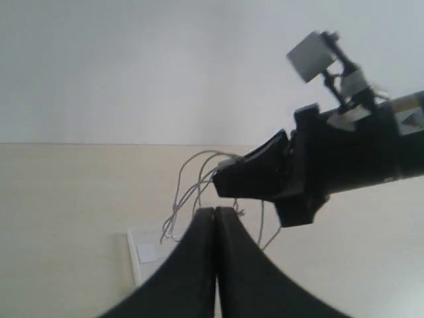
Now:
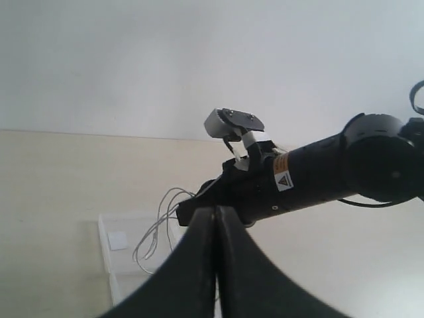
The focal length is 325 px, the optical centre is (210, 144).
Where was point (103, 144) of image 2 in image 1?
[129, 154]
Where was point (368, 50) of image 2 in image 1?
[400, 45]
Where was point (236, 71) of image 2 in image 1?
[260, 75]
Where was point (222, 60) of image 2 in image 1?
[245, 65]
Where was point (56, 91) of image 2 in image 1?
[84, 105]
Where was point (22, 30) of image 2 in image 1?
[49, 48]
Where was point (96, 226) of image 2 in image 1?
[125, 238]
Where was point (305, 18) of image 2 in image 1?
[331, 16]
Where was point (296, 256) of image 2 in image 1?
[330, 267]
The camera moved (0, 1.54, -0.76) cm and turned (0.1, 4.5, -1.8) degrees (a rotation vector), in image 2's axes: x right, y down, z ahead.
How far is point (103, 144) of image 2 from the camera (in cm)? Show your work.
Match in image 1: (129, 154)
Lens distortion: small
With the camera's turn undone = (129, 154) rotated by (-0.1, -4.5, 1.8) degrees = (101, 152)
Shift in y = 152 - 144 = 8 px, too small to triangulate
Estimated depth ~ 65.7 cm
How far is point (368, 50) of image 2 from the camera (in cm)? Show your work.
Match in image 1: (400, 45)
Lens distortion: small
With the camera's turn undone = (400, 45) rotated by (-0.1, -4.5, 1.8) degrees = (370, 55)
Shift in y = 55 - 50 = 5 px, too small to triangulate
Estimated depth ~ 84.8 cm
